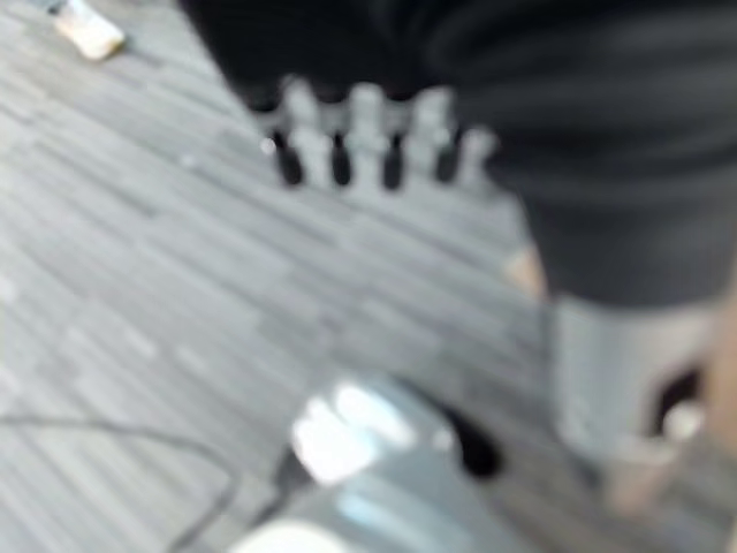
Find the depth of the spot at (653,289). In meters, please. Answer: 0.125 m
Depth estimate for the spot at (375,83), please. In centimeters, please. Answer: 9.5 cm
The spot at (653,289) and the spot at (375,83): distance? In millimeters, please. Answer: 114 mm
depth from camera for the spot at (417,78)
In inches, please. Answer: 3.5 in
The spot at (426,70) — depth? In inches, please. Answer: 3.3 in
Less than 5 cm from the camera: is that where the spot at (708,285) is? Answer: no
